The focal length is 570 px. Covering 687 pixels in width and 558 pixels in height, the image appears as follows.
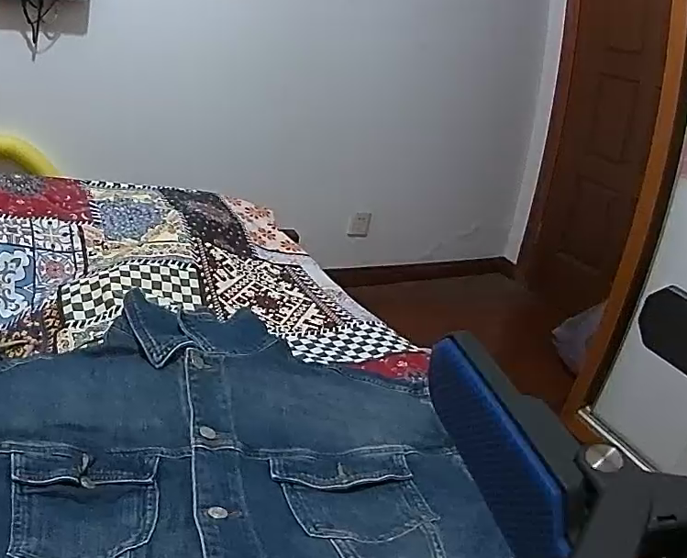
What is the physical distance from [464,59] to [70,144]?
1.451 m

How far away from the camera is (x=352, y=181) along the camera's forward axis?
2005 millimetres

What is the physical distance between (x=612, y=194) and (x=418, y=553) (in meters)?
1.968

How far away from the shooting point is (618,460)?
0.278 feet

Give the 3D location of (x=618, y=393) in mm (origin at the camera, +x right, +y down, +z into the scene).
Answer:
(765, 330, 1399)

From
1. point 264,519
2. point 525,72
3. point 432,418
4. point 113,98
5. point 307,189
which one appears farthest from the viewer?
point 525,72

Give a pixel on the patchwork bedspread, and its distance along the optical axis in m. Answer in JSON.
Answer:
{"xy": [102, 247], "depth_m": 0.808}

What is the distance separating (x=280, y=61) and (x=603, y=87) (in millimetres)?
1281

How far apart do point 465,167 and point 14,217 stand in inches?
72.10

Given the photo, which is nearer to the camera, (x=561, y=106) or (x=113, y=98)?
(x=113, y=98)

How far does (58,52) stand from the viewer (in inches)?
51.96

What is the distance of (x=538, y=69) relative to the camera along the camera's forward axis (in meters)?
2.233

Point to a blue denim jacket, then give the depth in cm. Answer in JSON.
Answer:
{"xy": [193, 513], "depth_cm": 41.2}

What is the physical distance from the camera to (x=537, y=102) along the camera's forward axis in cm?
229.8

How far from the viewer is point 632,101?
185.9 centimetres

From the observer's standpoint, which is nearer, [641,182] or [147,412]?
[147,412]

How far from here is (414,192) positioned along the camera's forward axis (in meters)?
2.167

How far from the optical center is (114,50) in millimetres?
1398

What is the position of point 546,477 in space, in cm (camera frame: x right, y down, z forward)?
(3.5, 3.3, 8.5)
